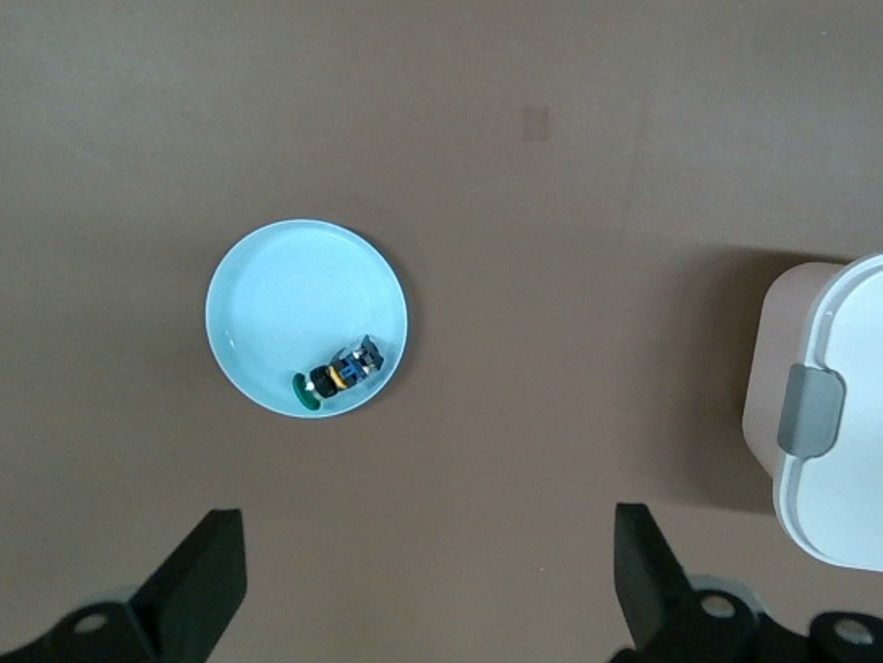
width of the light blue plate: 18.6 cm.
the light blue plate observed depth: 58.4 cm.
